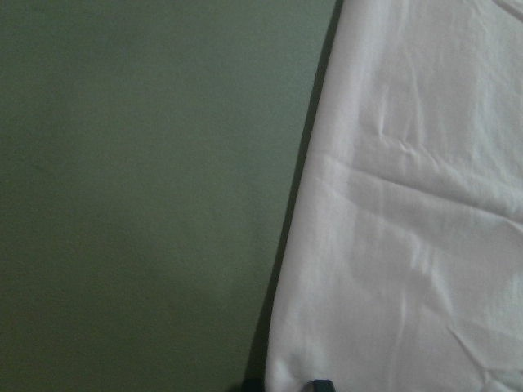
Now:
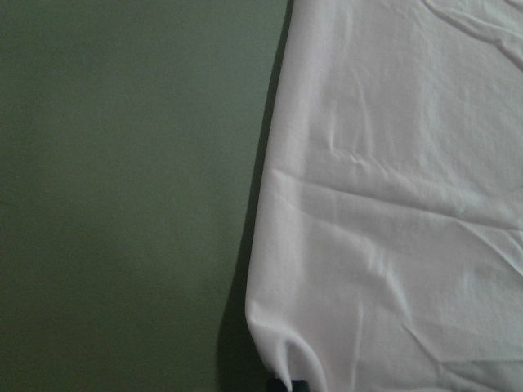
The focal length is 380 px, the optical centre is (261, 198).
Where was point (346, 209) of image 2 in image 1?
[393, 200]
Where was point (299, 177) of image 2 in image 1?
[345, 163]
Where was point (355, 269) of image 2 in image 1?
[399, 265]
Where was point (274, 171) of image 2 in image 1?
[319, 154]
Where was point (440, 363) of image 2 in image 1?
[486, 370]
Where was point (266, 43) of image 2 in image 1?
[317, 20]
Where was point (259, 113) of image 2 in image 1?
[306, 92]
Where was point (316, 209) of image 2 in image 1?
[362, 198]
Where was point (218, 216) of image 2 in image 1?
[259, 197]
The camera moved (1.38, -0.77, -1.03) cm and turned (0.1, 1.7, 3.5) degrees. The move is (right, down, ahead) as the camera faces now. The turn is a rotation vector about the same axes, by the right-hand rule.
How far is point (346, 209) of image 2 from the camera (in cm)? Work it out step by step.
Same point in image 1: (393, 200)
Lens distortion: small
Corrected for the turn = (393, 200) rotated by (-0.1, -1.7, -3.5) degrees = (380, 193)
Disparity in x = 380 - 346 = 34 px
Pixels from centre = 380 - 261 = 119 px
Depth = (focal length · move right - pixels from centre · move ahead) / disparity = (380 · 1.38 - 119 · (-1.03)) / 34 = (524.4 - (-122.57)) / 34 = 646.97 / 34 = 19.0 cm
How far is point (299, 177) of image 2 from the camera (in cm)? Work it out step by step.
Same point in image 1: (345, 163)
Lens distortion: small
Corrected for the turn = (345, 163) rotated by (-0.1, -1.7, -3.5) degrees = (331, 159)
Disparity in x = 331 - 299 = 32 px
Pixels from centre = 331 - 261 = 70 px
Depth = (focal length · move right - pixels from centre · move ahead) / disparity = (380 · 1.38 - 70 · (-1.03)) / 32 = (524.4 - (-72.1)) / 32 = 596.5 / 32 = 18.6 cm
